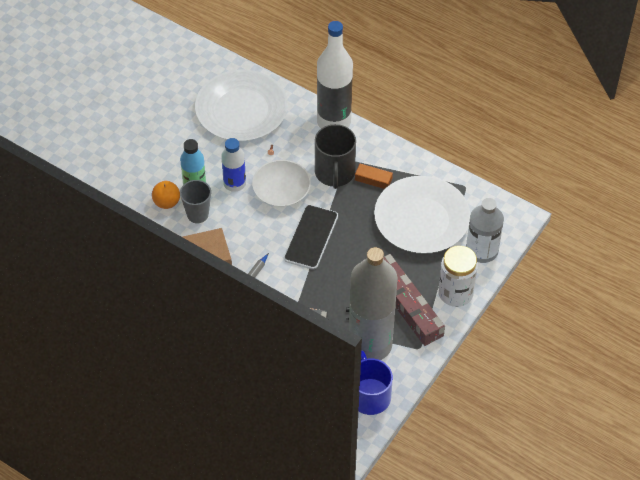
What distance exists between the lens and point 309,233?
3.276 m

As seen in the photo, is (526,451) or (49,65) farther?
(526,451)

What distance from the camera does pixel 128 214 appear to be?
2.619 m

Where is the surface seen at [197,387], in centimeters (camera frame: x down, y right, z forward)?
(27.8, -23.1, 294.9)

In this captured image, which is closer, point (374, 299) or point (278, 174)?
point (374, 299)

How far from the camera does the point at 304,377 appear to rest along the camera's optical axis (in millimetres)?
2653

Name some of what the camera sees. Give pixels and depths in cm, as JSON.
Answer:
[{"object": "bottle", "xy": [334, 80], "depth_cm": 330.1}]

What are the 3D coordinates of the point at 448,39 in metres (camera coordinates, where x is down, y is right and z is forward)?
(-0.625, 0.400, 4.881)

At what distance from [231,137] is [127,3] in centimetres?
49.1

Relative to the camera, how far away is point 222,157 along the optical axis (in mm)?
3281

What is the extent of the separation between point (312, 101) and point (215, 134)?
0.240m

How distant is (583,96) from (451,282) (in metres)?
1.800

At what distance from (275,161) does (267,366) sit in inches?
29.99

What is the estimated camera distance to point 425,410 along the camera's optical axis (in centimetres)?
411.7

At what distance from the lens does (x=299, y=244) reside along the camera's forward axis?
3260 millimetres

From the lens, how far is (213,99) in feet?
11.449

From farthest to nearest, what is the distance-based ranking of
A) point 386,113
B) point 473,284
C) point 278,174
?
point 386,113 > point 278,174 > point 473,284

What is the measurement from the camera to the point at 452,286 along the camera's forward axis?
3.119 metres
